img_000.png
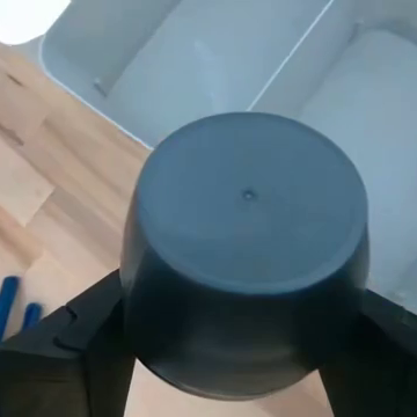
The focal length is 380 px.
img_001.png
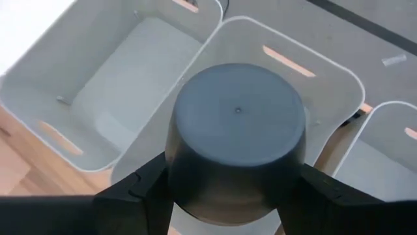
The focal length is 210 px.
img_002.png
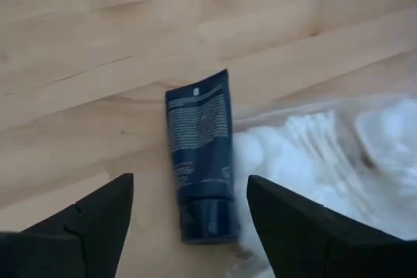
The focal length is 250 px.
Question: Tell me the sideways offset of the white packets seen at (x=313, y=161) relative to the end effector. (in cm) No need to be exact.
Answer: 6 centimetres right

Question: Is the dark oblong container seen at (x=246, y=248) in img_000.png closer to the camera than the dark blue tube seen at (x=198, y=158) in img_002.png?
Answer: yes

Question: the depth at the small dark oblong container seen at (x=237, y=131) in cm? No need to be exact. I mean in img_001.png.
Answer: 7 centimetres

